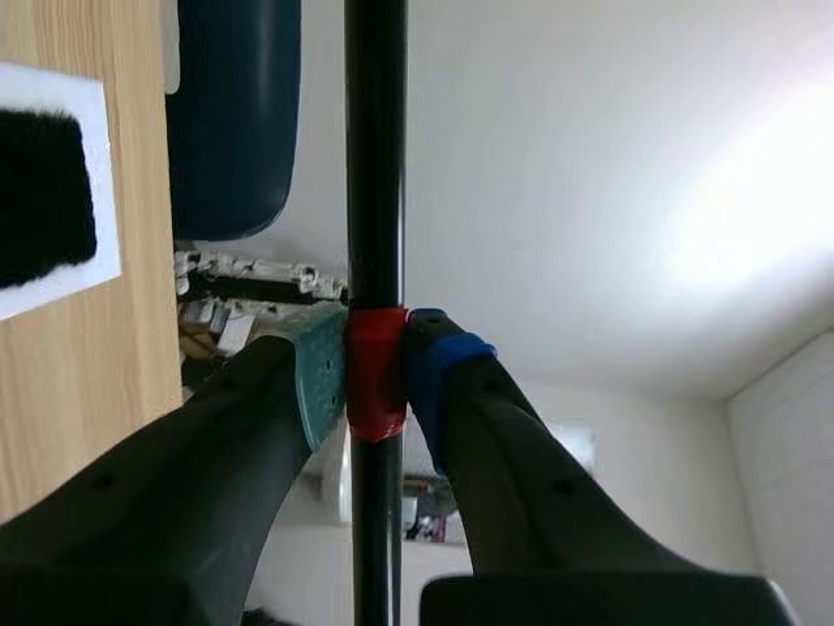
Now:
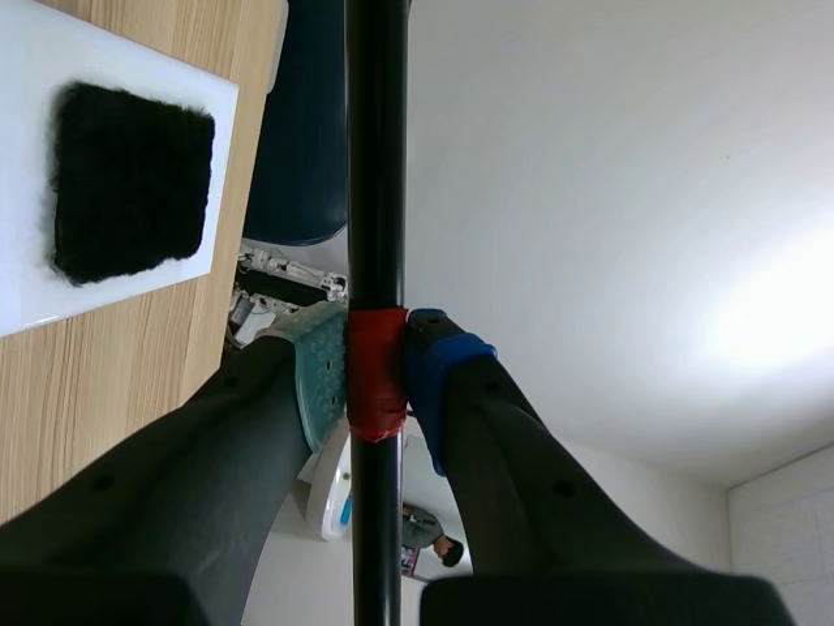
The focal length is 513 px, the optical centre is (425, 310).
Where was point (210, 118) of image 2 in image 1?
[72, 119]
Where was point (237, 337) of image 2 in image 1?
[219, 345]
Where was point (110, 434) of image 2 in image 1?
[71, 452]
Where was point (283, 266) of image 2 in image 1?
[249, 267]
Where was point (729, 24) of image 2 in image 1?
out of view
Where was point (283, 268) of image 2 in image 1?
[250, 268]
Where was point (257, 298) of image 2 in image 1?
[232, 302]
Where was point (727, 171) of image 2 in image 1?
[665, 89]
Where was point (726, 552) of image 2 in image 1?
[730, 461]
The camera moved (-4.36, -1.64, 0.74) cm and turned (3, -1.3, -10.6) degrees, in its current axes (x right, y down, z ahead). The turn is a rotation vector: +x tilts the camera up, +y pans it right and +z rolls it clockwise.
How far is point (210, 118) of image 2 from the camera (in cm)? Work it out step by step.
Match in image 1: (72, 119)
Lens distortion: small
Without the rotation = (72, 119) rotated by (-3, 1.3, 10.6) degrees = (133, 93)
Shift in x = 133 - 210 = -77 px
Pixels from centre = 133 - 425 = -292 px
Depth = (focal length * move right - pixels from centre * move ahead) / shift = (513 * (-4.36) - (-292) * 0.74) / (-77) = (-2236.68 - (-216.08)) / (-77) = -2020.6 / (-77) = 26.2 cm
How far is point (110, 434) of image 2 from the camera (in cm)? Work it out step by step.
Match in image 1: (71, 452)
Lens distortion: small
Without the rotation = (71, 452) rotated by (-3, 1.3, 10.6) degrees = (61, 412)
Shift in x = 61 - 110 = -49 px
Pixels from centre = 61 - 425 = -364 px
Depth = (focal length * move right - pixels from centre * move ahead) / shift = (513 * (-4.36) - (-364) * 0.74) / (-49) = (-2236.68 - (-269.36)) / (-49) = -1967.32 / (-49) = 40.1 cm
